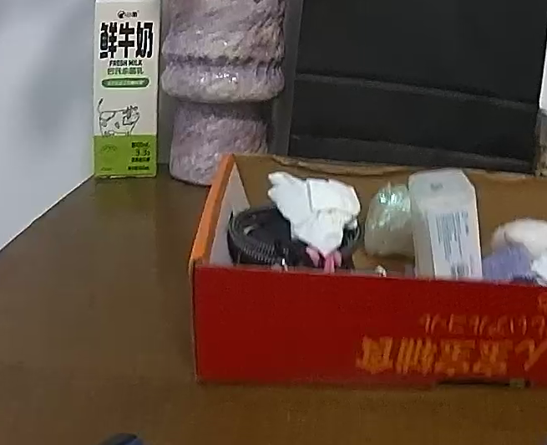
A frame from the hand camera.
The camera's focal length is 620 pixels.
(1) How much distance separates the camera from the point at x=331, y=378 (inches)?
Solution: Approximately 12.9 inches.
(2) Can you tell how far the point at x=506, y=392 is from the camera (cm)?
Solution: The camera is 32.9 centimetres from the point at x=506, y=392.
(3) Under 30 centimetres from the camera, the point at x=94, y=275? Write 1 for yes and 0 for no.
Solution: 0
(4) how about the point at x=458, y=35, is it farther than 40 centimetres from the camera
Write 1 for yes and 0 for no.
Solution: 1
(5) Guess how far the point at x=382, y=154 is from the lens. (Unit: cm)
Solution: That's 64.0 centimetres.
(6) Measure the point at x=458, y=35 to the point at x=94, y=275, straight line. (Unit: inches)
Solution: Around 16.4 inches, point to point.
